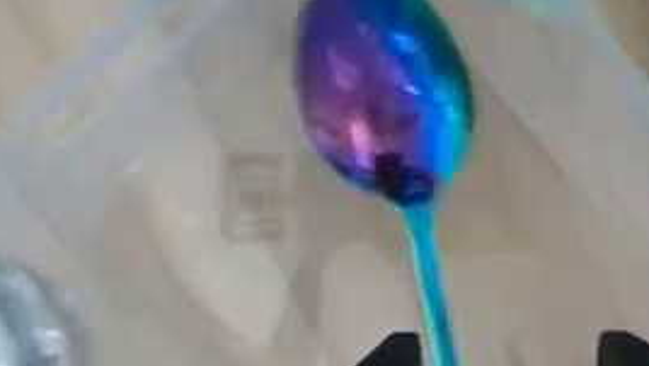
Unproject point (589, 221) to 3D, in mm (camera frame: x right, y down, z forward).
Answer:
(79, 11, 225)

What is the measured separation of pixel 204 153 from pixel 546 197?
99mm

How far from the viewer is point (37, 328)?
23.4 cm

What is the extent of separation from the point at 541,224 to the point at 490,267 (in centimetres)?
2.0

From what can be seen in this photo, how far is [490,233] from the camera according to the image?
0.226 m

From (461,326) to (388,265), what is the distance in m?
0.029

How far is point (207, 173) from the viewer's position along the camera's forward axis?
0.747 feet

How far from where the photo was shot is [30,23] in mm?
225

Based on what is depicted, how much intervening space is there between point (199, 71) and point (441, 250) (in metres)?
0.085

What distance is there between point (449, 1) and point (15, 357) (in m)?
0.159

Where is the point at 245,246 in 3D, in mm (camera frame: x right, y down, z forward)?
(-21, 18, 230)

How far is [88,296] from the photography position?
9.18 inches

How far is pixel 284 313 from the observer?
232mm

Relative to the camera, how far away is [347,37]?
193mm

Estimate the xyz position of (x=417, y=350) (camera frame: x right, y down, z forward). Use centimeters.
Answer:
(1.2, 2.1, 9.6)

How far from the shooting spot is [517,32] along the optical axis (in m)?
0.219

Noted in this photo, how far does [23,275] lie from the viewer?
23.3 centimetres

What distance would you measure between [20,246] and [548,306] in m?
0.152
